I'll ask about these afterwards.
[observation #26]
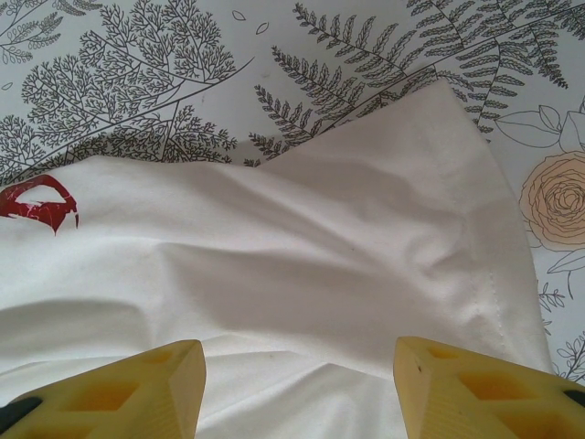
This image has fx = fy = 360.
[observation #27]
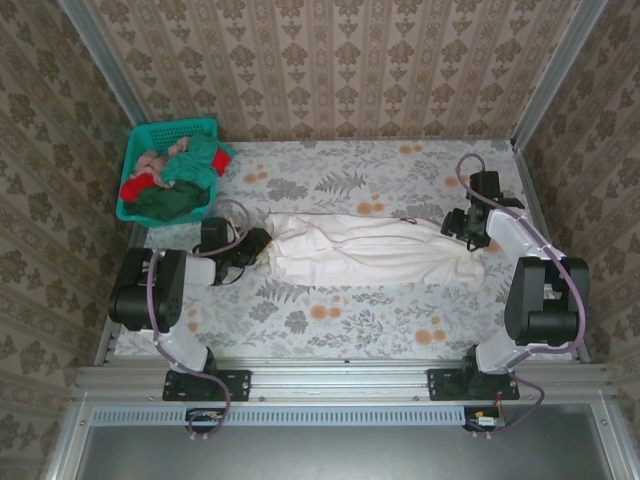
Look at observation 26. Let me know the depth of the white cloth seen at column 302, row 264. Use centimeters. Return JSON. {"estimate_cm": 16}
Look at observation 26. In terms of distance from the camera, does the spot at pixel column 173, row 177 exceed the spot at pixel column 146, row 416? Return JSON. {"estimate": true}
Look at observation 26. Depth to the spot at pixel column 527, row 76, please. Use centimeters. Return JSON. {"estimate_cm": 14}
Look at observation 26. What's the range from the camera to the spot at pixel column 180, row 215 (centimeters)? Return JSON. {"estimate_cm": 15}
